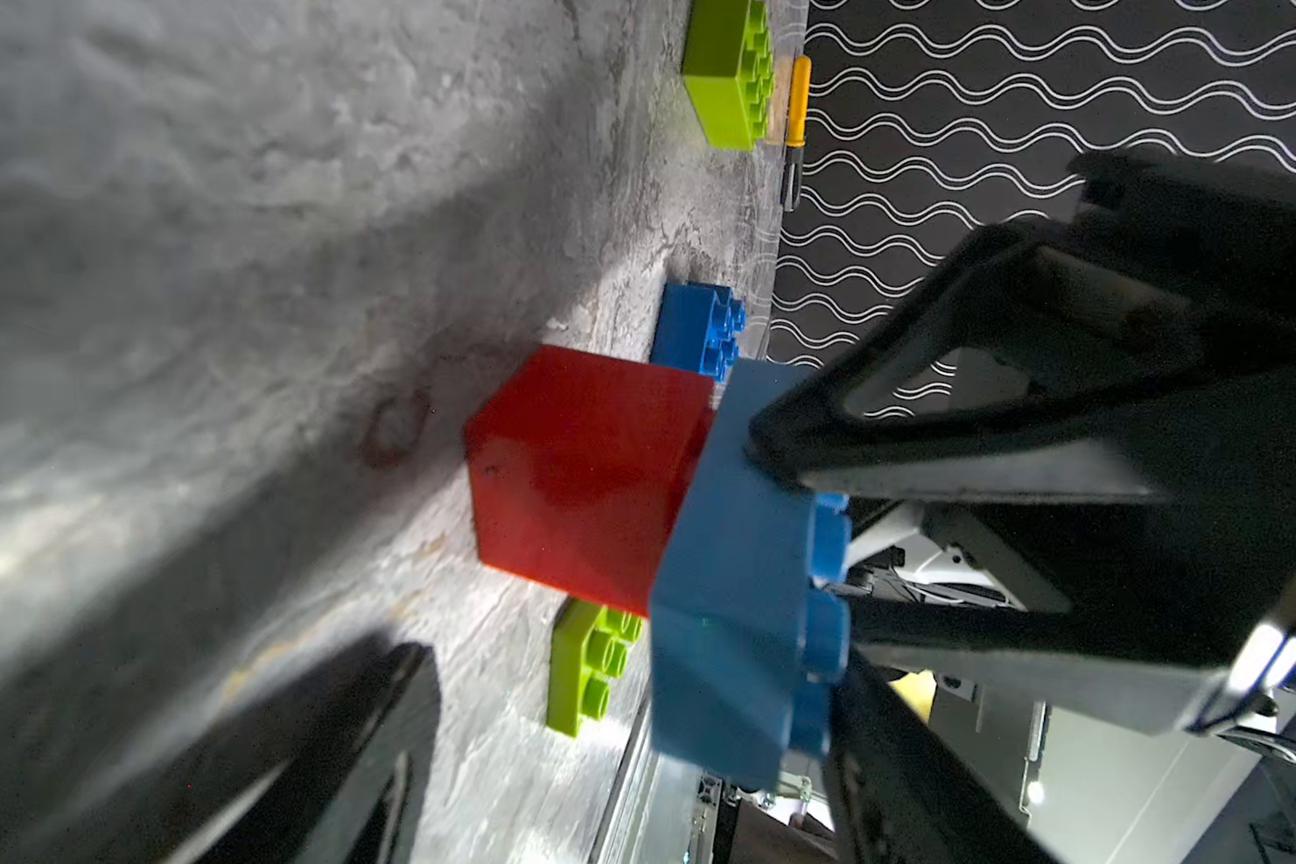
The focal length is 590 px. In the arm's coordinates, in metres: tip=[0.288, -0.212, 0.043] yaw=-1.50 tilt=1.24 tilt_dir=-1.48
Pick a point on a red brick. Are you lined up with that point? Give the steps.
Red brick: at (581, 467)
Where the gripper would land if lowered vertically: (628, 676)
Offset right in the picture ≈ 0.014 m, ignoring height (the point only appears left of the landing spot because of the viewpoint)
Offset up in the picture ≈ 0.026 m
Picture right, in the arm's axes = (cos(yaw), sin(yaw)) = (cos(-1.50), sin(-1.50)) = (0.071, -0.997)
Picture up, in the arm's axes = (-sin(yaw), cos(yaw)) = (0.997, 0.071)
Move = offset right × picture right + offset up × picture up = 0.014 × (0.071, -0.997) + 0.026 × (0.997, 0.071) = (0.027, -0.012) m
Target = tip + move = (0.288, -0.212) + (0.027, -0.012) = (0.315, -0.224) m
Length of the move = √(0.027² + (-0.012)²) = 0.030 m
Lined up (within 0.02 m)? 0.030 ≥ 0.02, so no
